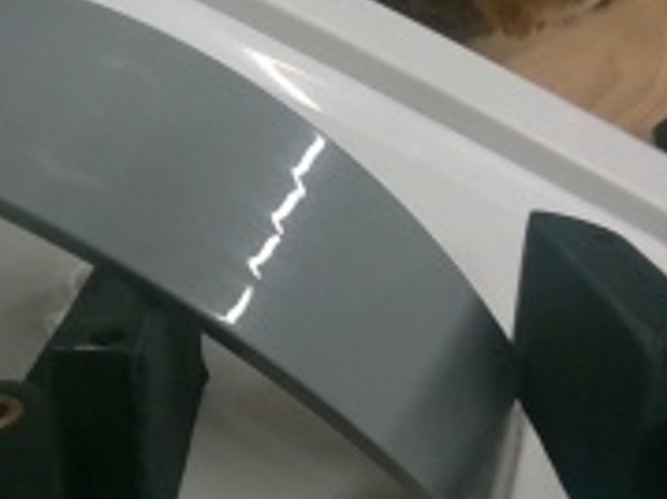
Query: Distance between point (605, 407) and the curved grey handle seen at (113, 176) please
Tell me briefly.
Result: approx 2.3in
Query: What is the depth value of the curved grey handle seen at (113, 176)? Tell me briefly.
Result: Looks like 3.3in.
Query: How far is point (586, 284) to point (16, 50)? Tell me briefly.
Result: About 2.7in.
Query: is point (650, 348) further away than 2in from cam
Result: yes
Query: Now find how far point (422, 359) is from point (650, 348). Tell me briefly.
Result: roughly 1.1in
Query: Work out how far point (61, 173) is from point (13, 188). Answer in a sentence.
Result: They're about 0.2in apart.
